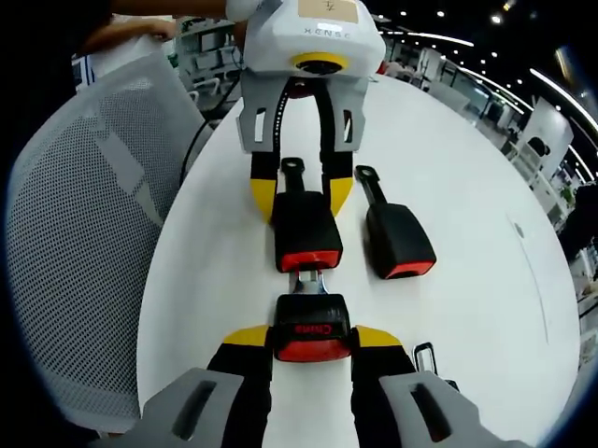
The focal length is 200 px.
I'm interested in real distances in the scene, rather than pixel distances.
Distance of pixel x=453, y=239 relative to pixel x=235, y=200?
approximately 27.2 centimetres
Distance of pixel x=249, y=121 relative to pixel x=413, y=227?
approximately 16.8 centimetres
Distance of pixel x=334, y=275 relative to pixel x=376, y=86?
approximately 91.5 centimetres
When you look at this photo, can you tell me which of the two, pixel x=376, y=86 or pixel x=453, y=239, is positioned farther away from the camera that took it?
pixel x=376, y=86
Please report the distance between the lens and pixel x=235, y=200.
approximately 20.8 centimetres
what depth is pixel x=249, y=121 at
approximately 12.8 centimetres
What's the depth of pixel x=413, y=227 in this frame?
approximately 16.8 centimetres
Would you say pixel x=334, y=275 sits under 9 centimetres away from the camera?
no
